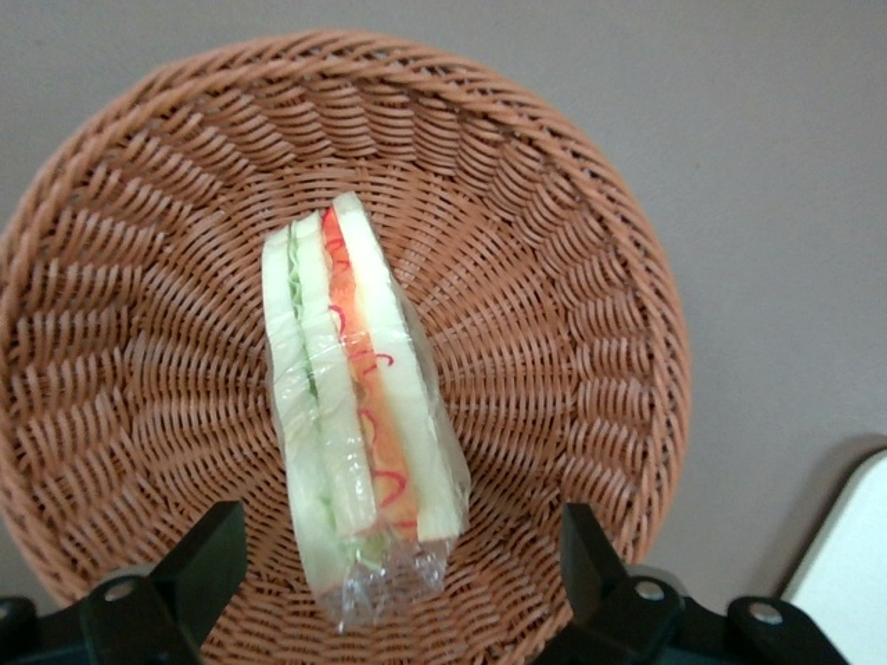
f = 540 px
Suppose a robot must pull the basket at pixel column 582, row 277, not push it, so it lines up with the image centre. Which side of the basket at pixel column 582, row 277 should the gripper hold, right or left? left
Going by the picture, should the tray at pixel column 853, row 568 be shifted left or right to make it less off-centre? left
